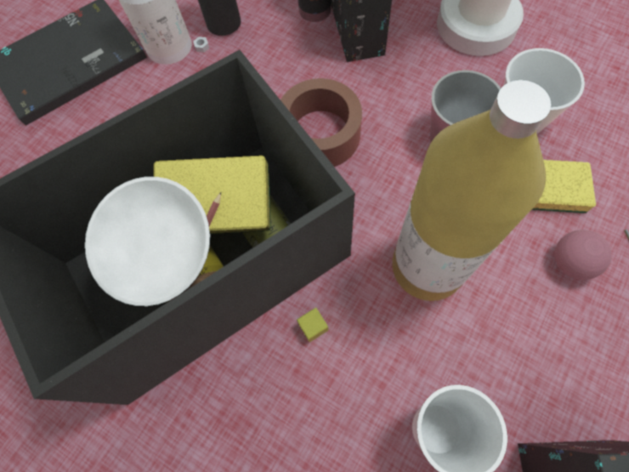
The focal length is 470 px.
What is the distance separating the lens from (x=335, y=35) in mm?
693

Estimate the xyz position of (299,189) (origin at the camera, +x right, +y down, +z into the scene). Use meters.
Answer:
(-0.018, -0.057, 0.568)

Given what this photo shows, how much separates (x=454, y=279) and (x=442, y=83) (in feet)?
0.819

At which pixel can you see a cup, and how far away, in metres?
(461, 433), 0.481 metres

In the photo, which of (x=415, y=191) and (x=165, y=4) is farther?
(x=165, y=4)

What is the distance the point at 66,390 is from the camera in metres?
0.383

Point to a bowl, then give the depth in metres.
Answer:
(147, 241), 0.469 metres

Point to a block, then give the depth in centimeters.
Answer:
(313,325), 51.2 centimeters

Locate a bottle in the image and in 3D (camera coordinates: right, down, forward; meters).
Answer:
[472, 192], at (0.107, -0.029, 0.313)

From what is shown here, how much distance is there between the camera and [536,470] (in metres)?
0.437

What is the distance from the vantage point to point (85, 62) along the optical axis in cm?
67.5

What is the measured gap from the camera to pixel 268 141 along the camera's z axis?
22.46 inches

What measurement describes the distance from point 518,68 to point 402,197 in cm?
22.2

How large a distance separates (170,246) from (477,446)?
0.349 meters

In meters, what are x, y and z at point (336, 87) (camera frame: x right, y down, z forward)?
(0.028, -0.193, 0.600)

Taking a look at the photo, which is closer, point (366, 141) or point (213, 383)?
point (213, 383)

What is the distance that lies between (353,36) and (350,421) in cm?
48.6

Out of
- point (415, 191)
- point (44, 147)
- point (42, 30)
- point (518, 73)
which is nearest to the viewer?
point (415, 191)

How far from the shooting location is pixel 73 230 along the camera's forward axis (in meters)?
0.537

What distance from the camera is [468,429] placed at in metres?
0.462

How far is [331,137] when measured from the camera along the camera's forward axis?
572mm
